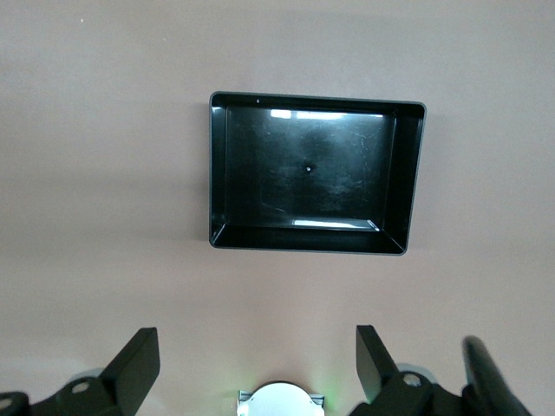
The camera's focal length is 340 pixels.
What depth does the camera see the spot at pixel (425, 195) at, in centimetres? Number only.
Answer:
62.9
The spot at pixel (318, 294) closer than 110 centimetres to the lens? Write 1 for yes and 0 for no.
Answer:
1
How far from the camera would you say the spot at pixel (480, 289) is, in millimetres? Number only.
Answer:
669
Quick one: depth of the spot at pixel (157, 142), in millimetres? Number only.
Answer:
605
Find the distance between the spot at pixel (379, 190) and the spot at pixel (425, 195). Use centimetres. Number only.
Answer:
8.8
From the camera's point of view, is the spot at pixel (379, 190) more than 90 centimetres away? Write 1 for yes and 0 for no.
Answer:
0
